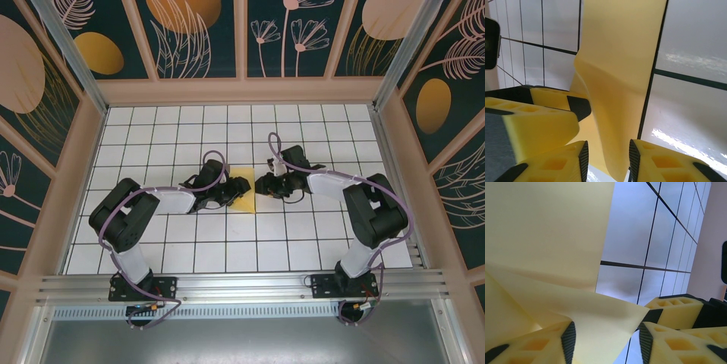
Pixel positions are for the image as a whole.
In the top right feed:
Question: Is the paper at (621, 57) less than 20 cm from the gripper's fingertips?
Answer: yes

